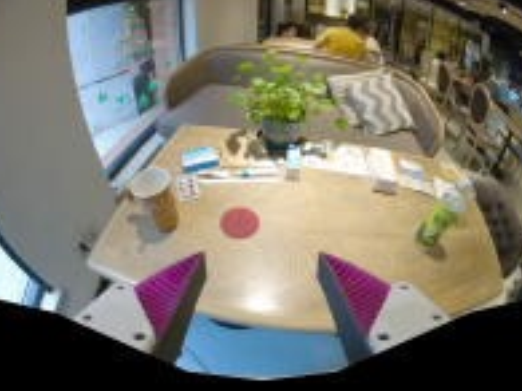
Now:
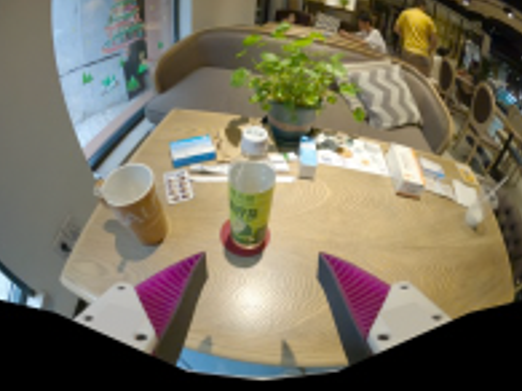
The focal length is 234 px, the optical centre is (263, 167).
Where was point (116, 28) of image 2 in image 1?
[126, 49]
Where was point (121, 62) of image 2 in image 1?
[132, 80]
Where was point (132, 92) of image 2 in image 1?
[142, 108]
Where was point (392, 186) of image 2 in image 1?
[369, 184]
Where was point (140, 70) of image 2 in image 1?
[150, 89]
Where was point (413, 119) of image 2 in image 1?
[405, 124]
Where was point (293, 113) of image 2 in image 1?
[280, 126]
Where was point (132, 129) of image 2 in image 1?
[145, 143]
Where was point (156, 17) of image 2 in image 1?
[163, 36]
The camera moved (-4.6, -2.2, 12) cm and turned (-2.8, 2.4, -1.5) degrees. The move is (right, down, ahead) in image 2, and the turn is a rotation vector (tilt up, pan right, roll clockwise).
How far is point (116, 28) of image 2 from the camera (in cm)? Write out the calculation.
In image 1: (126, 49)
Lens distortion: too large to triangulate
Depth ≈ 90.6 cm
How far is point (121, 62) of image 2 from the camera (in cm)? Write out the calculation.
In image 1: (132, 80)
Lens distortion: too large to triangulate
Depth ≈ 106.3 cm
